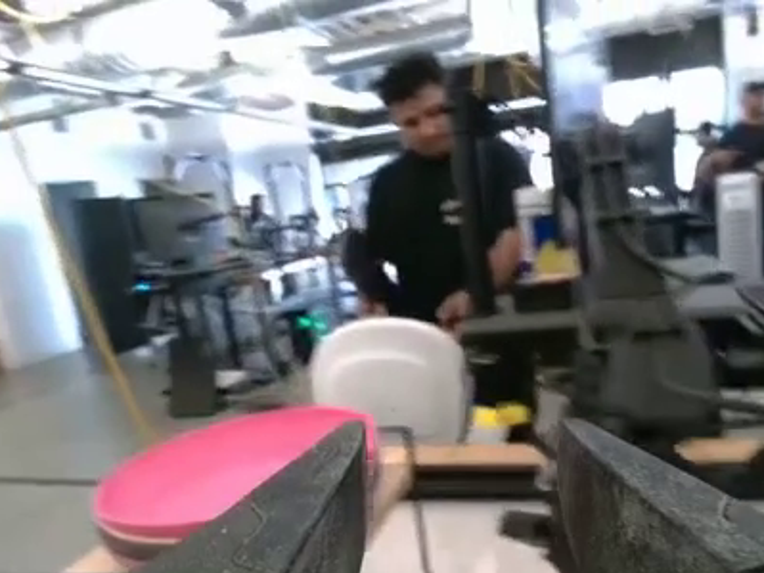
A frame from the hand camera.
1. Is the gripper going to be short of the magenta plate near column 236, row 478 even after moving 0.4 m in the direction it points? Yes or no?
no
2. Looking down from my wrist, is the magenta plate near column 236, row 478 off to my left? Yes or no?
yes
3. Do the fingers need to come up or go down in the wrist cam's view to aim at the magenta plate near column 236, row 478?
down
